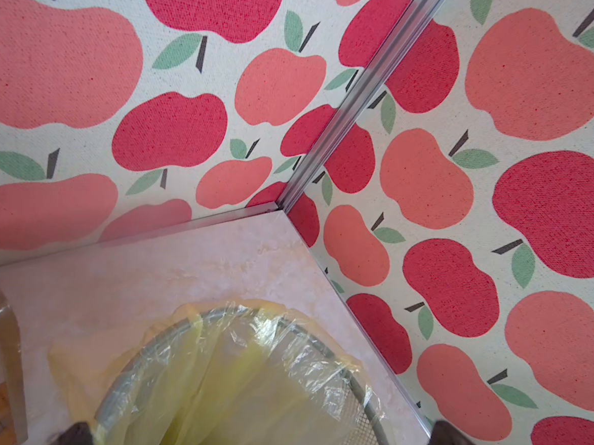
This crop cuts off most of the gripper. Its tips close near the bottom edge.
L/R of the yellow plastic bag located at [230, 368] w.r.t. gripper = left
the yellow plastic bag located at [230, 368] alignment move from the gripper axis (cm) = left by 3 / down by 13
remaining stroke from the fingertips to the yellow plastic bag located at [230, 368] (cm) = 15
